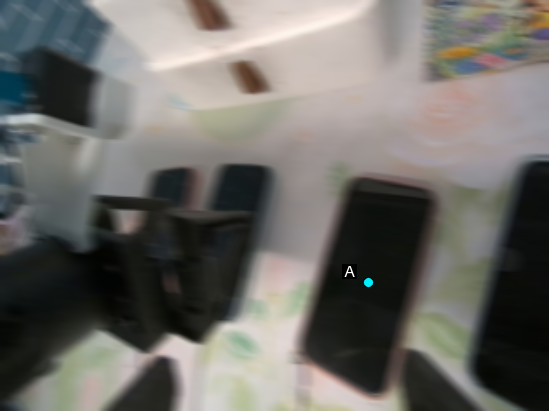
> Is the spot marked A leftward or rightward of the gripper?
right
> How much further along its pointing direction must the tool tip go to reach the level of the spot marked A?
121 millimeters
